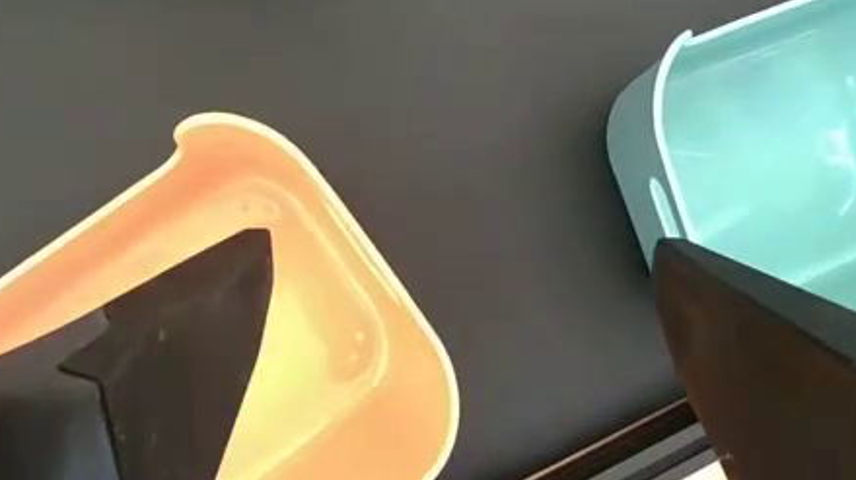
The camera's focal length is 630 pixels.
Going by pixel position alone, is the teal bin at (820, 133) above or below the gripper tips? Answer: above
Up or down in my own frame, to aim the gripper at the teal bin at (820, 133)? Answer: down
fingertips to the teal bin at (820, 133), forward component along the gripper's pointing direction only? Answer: roughly 196 millimeters
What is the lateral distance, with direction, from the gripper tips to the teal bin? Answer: 191 millimeters to the right
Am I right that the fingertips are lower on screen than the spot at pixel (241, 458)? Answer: no
